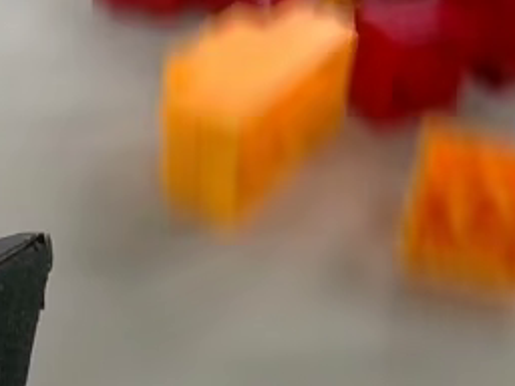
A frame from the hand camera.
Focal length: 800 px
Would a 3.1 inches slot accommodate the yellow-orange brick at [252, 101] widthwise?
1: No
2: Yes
2
